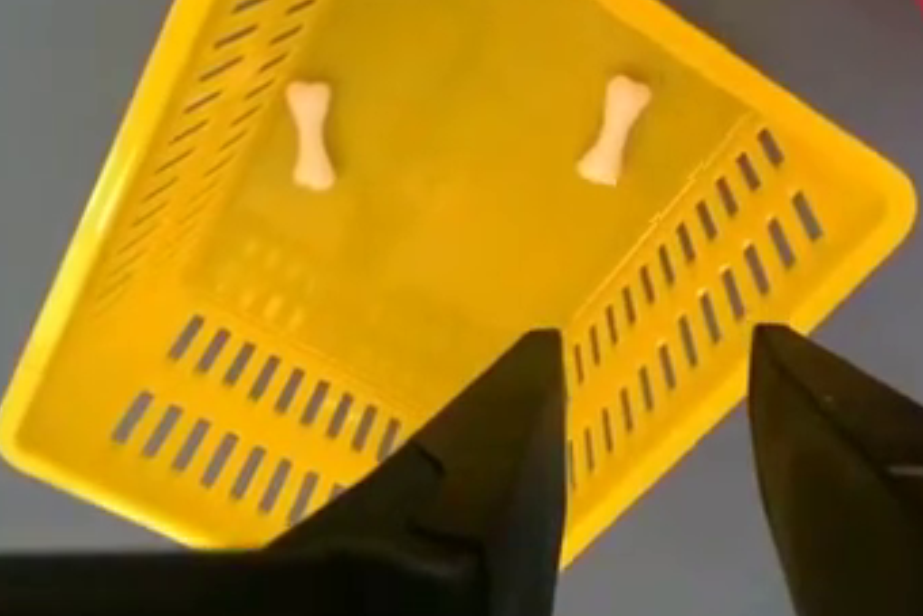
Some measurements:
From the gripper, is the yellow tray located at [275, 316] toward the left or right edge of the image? left
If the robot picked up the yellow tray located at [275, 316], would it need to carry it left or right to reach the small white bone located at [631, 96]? right
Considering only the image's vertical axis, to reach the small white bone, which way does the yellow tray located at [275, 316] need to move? up
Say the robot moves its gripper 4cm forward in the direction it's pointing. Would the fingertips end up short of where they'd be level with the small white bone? yes
